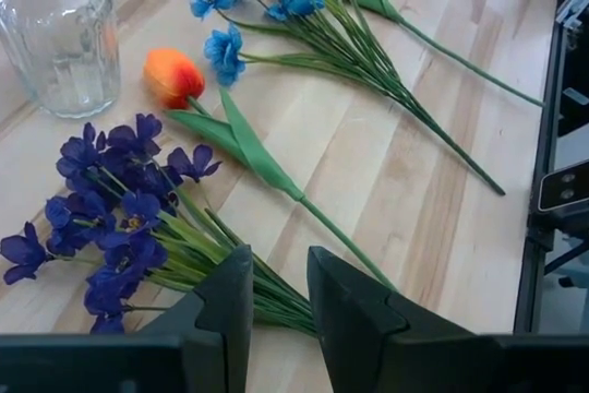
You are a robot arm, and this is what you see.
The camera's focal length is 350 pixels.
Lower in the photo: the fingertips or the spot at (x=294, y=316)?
the spot at (x=294, y=316)
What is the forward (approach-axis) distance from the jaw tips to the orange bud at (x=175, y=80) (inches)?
approximately 5.9 in
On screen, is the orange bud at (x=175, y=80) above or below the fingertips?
above
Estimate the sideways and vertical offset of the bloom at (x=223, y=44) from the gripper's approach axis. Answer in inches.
1.2 in left, 2.9 in up
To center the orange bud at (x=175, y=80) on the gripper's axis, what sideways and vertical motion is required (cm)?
6.0 cm left, 5.0 cm up
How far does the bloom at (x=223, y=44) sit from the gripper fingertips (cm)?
approximately 20.7 cm
